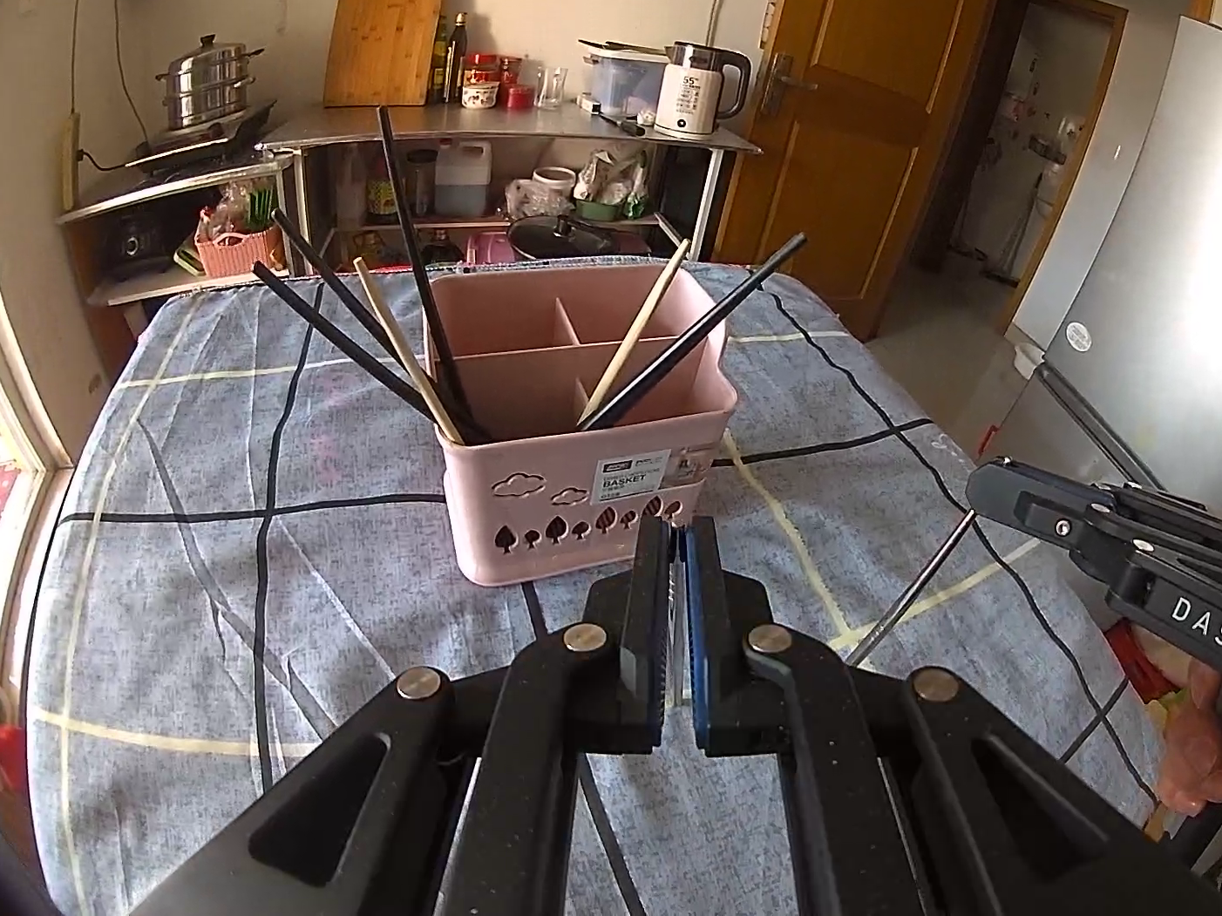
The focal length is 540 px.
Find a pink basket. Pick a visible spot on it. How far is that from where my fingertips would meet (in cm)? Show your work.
Where the fingertips would meet: pixel (679, 532), depth ≈ 13.1 cm
Pink basket: pixel (548, 500), depth ≈ 25.4 cm
Forward = object depth - fingertip depth = 25.4 - 13.1 = 12.3 cm
Right of the fingertips ≈ -6.4 cm
Down from the fingertips ≈ 1.8 cm
Straight-line distance = √(forward² + right² + down²) = √(12.3² + (-6.4)² + 1.8²) = 14.0 cm
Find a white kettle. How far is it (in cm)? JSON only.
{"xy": [694, 76], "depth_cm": 108.9}
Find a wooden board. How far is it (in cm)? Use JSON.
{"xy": [389, 1], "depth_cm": 97.8}
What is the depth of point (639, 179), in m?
1.516
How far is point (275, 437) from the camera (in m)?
0.303
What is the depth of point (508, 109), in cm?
122.9
